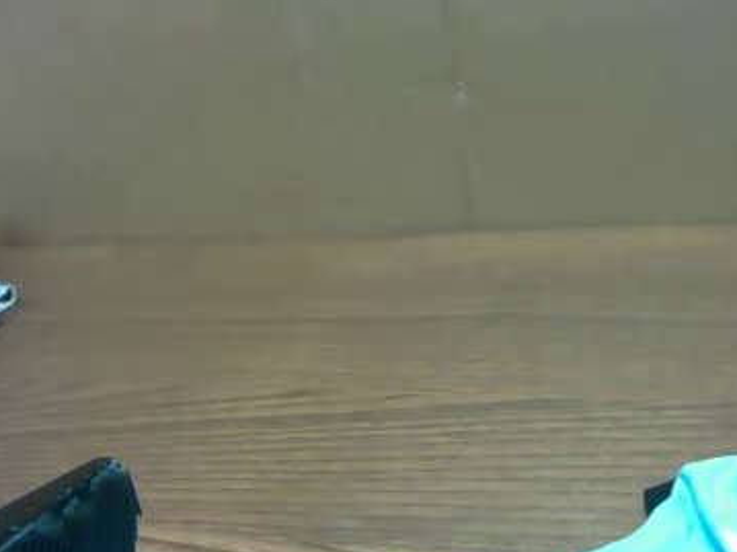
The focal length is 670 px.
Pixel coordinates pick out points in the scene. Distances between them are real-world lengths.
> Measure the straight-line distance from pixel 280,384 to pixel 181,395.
7.1 centimeters
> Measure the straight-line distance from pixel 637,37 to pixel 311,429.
40.2 centimeters
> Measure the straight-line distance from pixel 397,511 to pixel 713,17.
44.6 centimeters
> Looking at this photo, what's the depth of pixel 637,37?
52.3 centimeters
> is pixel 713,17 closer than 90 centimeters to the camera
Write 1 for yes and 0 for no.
1
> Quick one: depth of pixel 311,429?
42.3 centimeters
